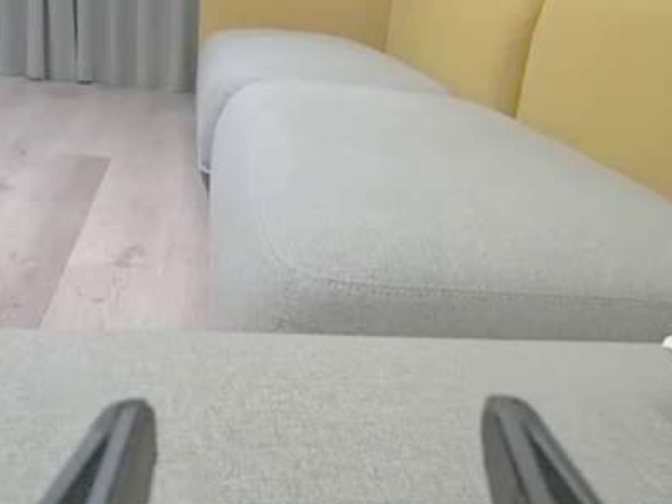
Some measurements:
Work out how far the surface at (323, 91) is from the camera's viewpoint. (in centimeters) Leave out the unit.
146.2
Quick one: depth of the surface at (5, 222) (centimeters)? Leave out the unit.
173.9
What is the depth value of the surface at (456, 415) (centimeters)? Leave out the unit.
36.5
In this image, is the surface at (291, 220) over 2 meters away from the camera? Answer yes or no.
No
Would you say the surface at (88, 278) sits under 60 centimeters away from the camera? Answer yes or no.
No
